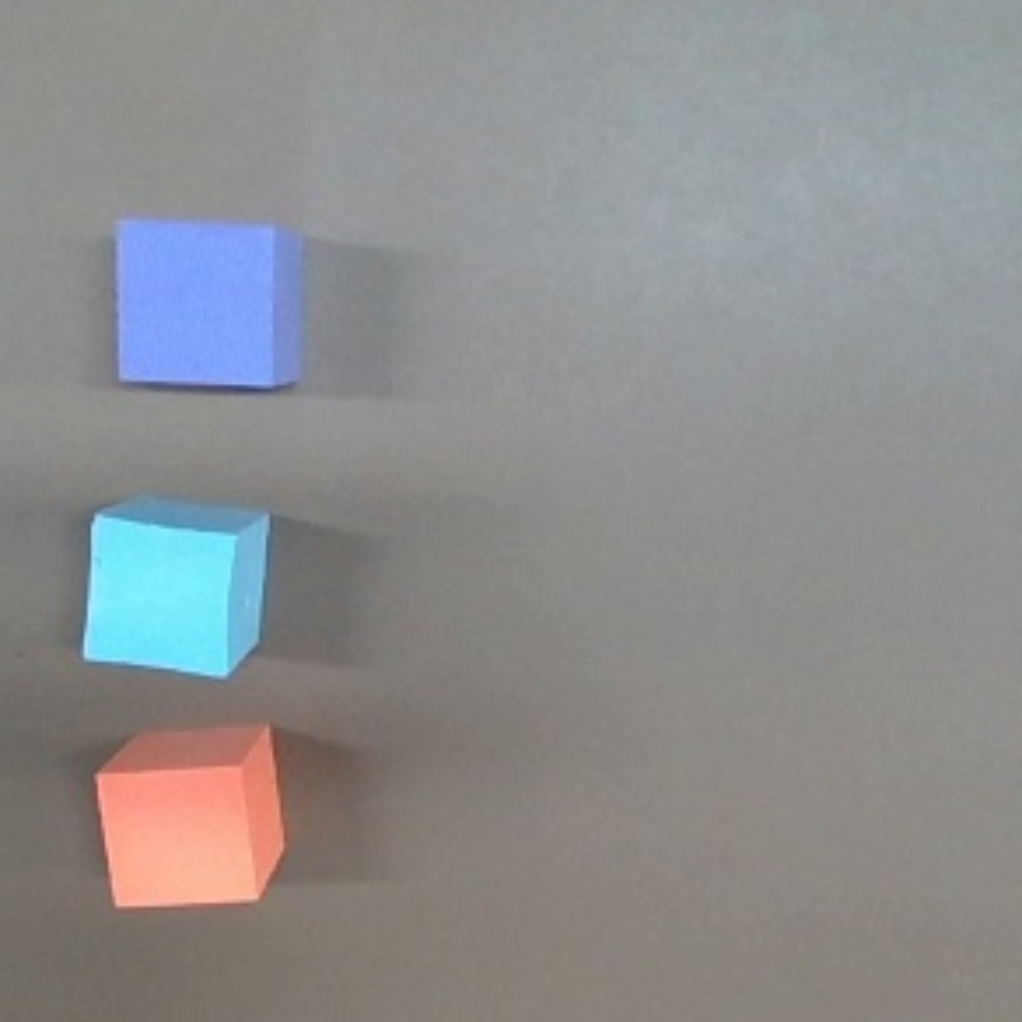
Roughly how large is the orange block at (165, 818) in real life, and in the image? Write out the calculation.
True size: about 7.3 cm
Opposite edges: (104, 823), (278, 811)
Size in the image = sqrt((278 - 104)^2 + (823 - 811)^2) = 174 px
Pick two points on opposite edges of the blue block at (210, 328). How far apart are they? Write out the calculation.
True size: about 5.9 cm
Opposite edges: (210, 225), (210, 386)
Size in the image = 386 - 225 = 161 px
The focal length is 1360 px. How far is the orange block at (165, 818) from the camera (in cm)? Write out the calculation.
Distance = focal length * true size / size in the image = 1360 * 7.3 / 174 = 57.1 cm
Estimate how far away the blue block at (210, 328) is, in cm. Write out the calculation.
Distance = focal length * true size / size in the image = 1360 * 5.9 / 161 = 49.8 cm
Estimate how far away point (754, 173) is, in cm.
54.7
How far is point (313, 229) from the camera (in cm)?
55.9
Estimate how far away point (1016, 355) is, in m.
0.559
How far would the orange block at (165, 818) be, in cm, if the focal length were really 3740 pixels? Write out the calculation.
Distance = focal length * true size / size in the image = 3740 * 7.3 / 174 = 156.9 cm
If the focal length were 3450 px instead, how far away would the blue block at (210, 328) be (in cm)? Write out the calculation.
Distance = focal length * true size / size in the image = 3450 * 5.9 / 161 = 126.4 cm
